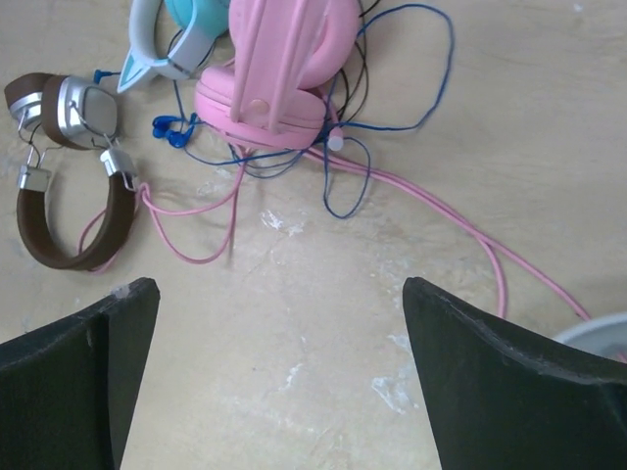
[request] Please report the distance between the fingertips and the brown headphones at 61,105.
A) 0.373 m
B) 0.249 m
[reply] A
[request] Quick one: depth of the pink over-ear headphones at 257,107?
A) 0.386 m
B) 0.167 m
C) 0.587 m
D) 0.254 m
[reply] D
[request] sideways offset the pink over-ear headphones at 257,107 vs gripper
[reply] left by 0.015 m
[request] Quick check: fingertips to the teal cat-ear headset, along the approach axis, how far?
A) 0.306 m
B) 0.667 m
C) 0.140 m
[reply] A
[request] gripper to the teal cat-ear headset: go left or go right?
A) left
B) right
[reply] A
